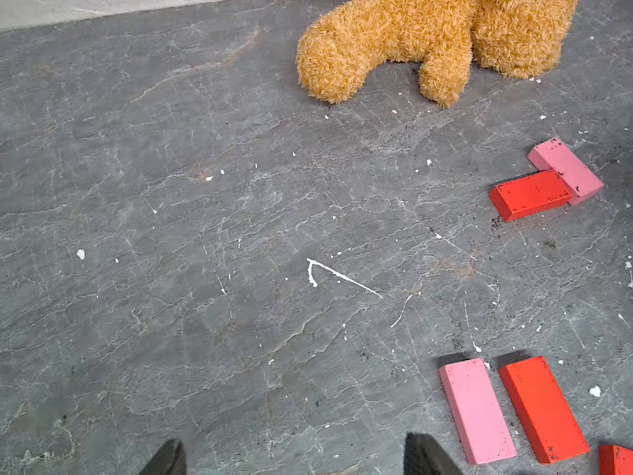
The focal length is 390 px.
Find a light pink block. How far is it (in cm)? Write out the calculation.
Location: (481, 424)
Endpoints: (454, 419), (498, 404)
Span in pixels = √((498 - 454)² + (419 - 404)²) = 46 px
Physical span ≈ 3.1 cm
Distance from the camera = focal length · physical span / span in pixels = 390 · 3.1 / 46 = 26.3 cm
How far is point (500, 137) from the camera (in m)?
0.383
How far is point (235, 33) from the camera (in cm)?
47.1
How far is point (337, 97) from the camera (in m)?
0.372
